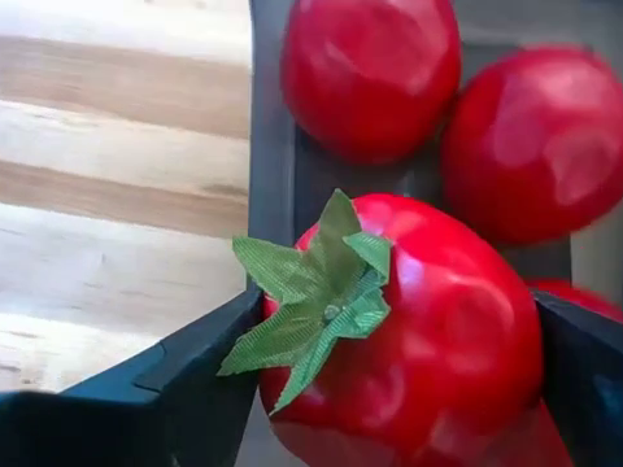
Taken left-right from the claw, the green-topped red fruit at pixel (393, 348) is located 0.4 cm to the left.
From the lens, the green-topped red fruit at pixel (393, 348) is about 8.1 cm away.
